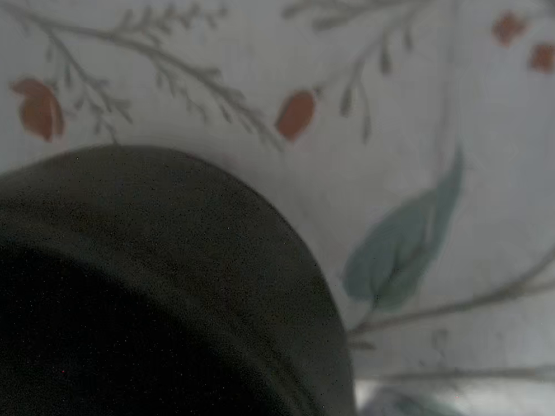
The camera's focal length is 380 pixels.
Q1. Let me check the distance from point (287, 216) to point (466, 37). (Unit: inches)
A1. 1.6

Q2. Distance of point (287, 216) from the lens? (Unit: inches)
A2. 3.0

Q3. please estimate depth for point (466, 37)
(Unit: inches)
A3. 2.4

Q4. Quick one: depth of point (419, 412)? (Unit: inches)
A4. 3.4

